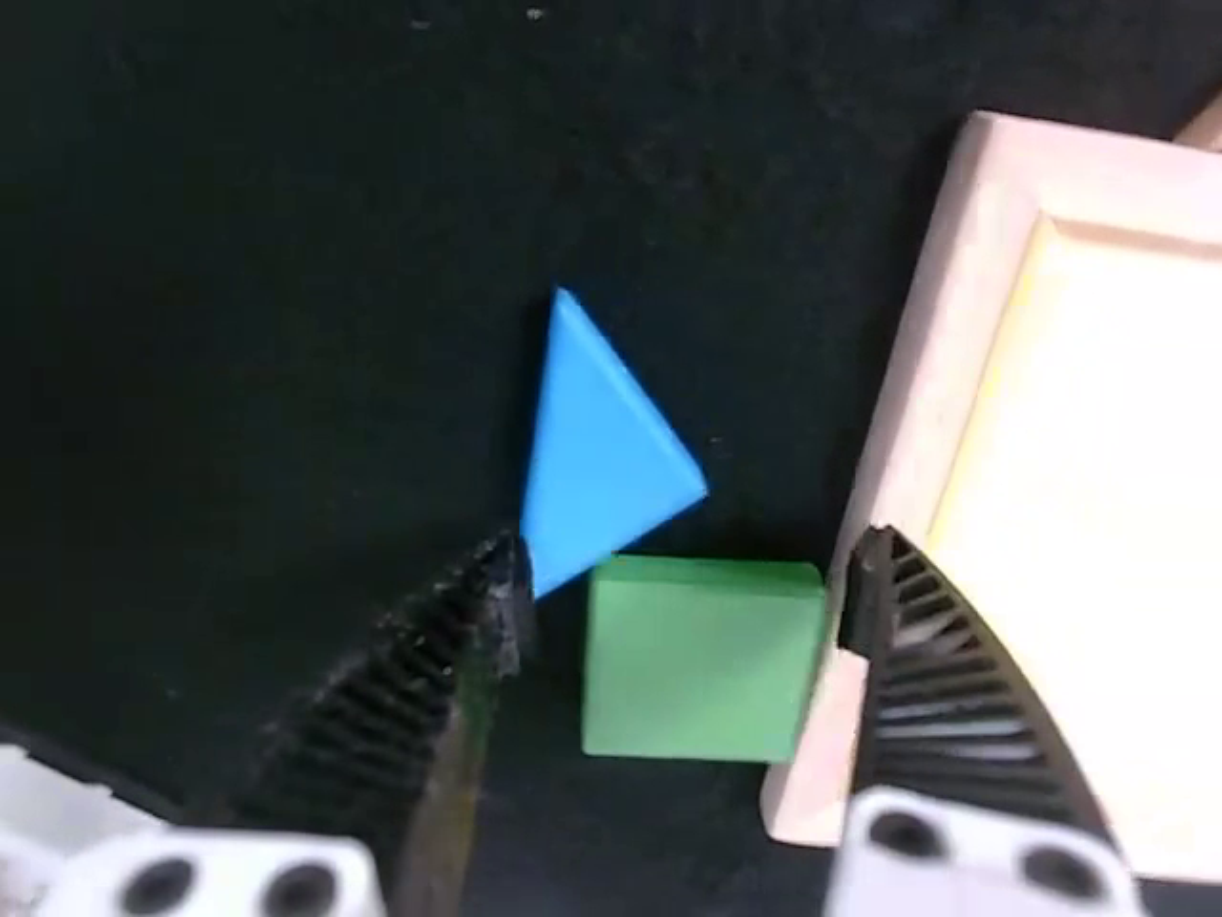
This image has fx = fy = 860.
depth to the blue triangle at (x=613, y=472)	12.5 centimetres
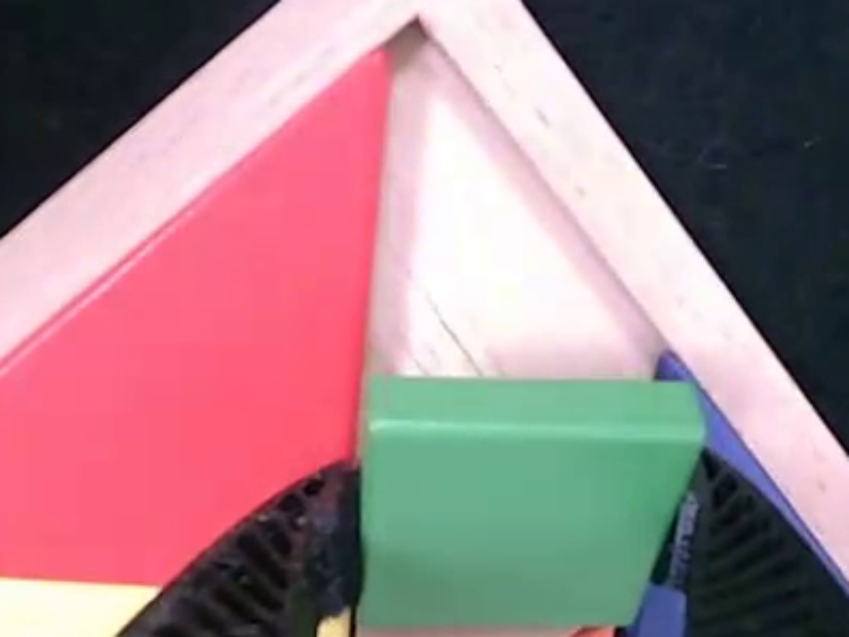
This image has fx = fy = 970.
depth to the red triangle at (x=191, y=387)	12.3 centimetres
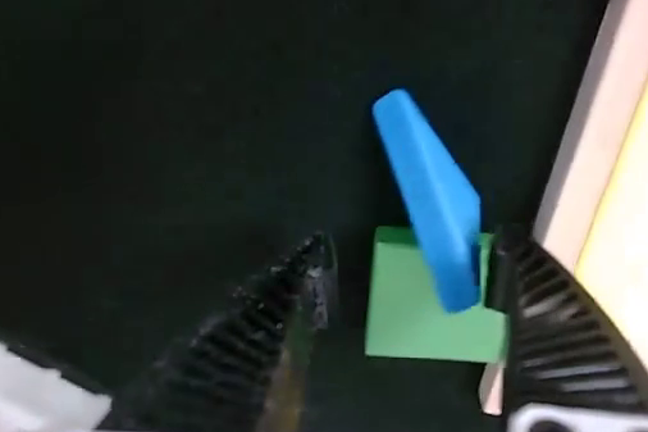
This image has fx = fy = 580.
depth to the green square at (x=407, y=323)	14.3 centimetres
